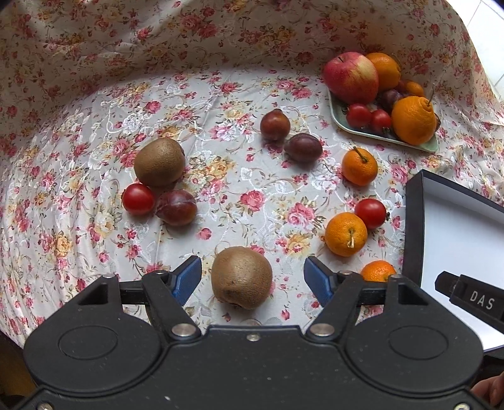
Horizontally in the image, the tomato located at [137, 199] is, relative to the brown kiwi located at [241, 277], to the left.
Considering only the image's vertical axis, the way the tomato located at [137, 199] lies from the brown kiwi located at [241, 277] is up.
For the brown kiwi located at [241, 277] to end up where the plum located at [177, 207] is, the camera-frame move is 63 millimeters to the left, 54 millimeters up and 35 millimeters forward.
